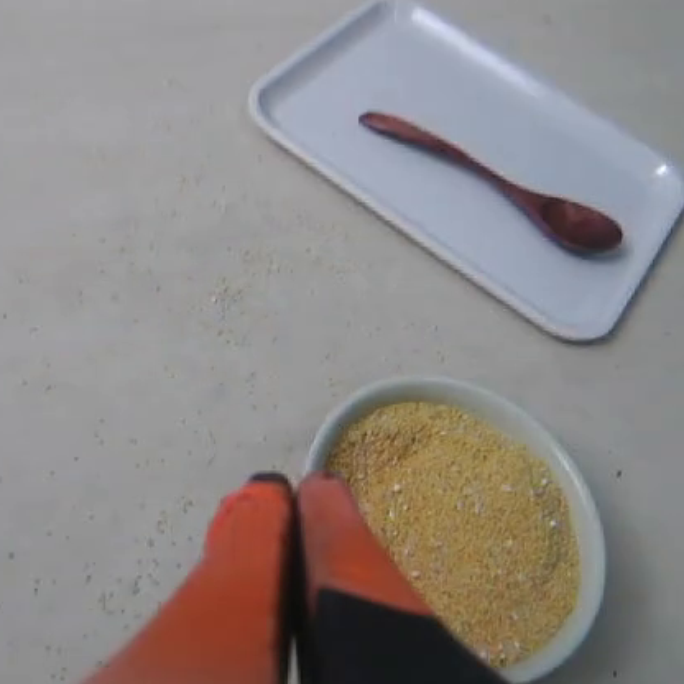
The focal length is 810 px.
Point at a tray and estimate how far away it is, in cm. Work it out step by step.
Position in the image: (393, 56)
Edges: (300, 53), (647, 270)
Size in the image = sqrt((647 - 300)^2 + (270 - 53)^2) = 409 px
True size: about 26.0 cm
Depth = focal length * true size / size in the image = 810 * 26.0 / 409 = 51.5 cm
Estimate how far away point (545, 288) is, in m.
0.479
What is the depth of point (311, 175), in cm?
49.3
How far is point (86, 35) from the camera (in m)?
0.519
